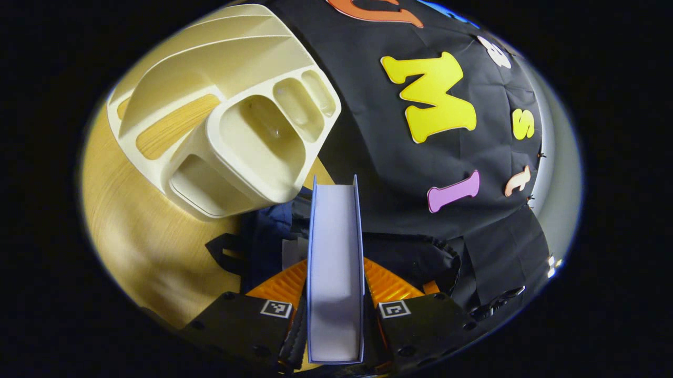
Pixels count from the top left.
- Distance of pixel (221, 287) from the lens? Roughly is fine. Answer in a sentence.
- In camera coordinates, pixel (221, 287) has a depth of 165 millimetres.
- So how far away from us is pixel (254, 274) in this picture? Roughly is fine. Answer in a sentence.
- Looking through the camera, pixel (254, 274) is about 187 millimetres away.
- Please verify whether the lens is less than 70 millimetres from pixel (297, 76). (yes/no)
- no
- How far away from the viewer does pixel (310, 82) sit? Roughly is fine. Answer in a sentence.
- Measured from the camera, pixel (310, 82) is 193 millimetres away.
- Taking pixel (322, 281) as the reference, how far behind it is pixel (200, 251) in depth? Roughly is fine. Answer in a sentence.
- The camera's distance to pixel (200, 251) is greater than its distance to pixel (322, 281) by 56 millimetres.
- Given 100 millimetres, is pixel (356, 227) nearer the camera than that? (yes/no)
- no
